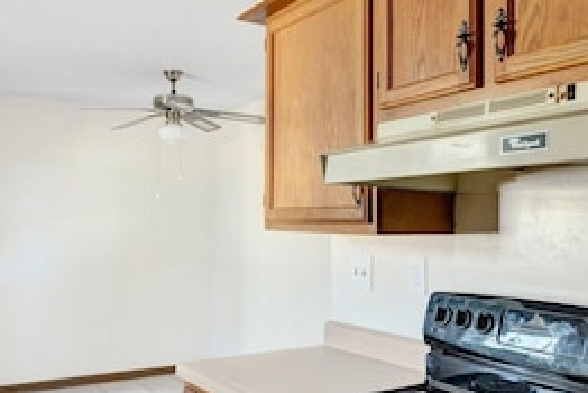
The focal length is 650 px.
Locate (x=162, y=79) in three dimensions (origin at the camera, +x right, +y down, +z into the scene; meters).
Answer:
(-0.89, -0.78, 4.52)

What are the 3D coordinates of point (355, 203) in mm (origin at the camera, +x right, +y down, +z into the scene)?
(173, 23, 1809)

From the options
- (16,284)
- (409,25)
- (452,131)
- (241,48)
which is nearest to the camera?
(452,131)

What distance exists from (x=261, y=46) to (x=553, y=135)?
278cm

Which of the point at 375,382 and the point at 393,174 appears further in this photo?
the point at 375,382

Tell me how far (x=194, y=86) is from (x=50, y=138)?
4.41 ft

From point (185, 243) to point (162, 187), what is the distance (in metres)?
0.53

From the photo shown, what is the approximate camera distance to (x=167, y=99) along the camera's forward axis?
162 inches

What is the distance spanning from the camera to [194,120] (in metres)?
4.53

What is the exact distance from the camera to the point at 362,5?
182 cm

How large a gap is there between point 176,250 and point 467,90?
14.8 feet

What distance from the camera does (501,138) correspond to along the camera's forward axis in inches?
46.8

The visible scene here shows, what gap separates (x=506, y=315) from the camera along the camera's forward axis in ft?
5.22

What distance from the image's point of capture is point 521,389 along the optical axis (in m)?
1.50

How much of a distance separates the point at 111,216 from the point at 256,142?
1373mm

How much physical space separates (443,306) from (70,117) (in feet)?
13.9

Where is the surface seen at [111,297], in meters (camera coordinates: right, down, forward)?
(-1.52, 0.85, 5.41)

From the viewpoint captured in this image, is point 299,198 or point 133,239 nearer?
point 299,198

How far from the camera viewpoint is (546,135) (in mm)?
1099

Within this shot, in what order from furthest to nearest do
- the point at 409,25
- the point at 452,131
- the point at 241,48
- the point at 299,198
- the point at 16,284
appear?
1. the point at 16,284
2. the point at 241,48
3. the point at 299,198
4. the point at 409,25
5. the point at 452,131

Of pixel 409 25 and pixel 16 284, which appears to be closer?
pixel 409 25

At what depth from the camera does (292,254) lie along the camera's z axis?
4.75 meters

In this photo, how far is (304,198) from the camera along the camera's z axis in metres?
2.03
